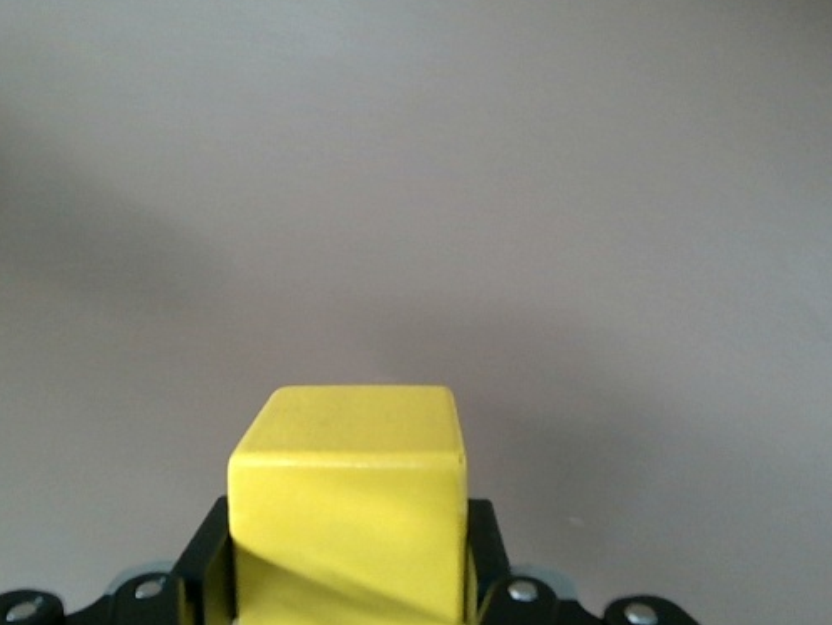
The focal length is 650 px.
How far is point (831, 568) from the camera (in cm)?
39.5
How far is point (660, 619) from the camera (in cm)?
10.4
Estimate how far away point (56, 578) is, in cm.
43.0
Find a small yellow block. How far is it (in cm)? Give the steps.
Location: (347, 473)
Edges: (231, 526), (466, 526)
Apparent size = 466 - 231 = 235 px
True size ≈ 4.9 cm
Distance = focal length * true size / apparent size = 650 * 4.9 / 235 = 13.6 cm
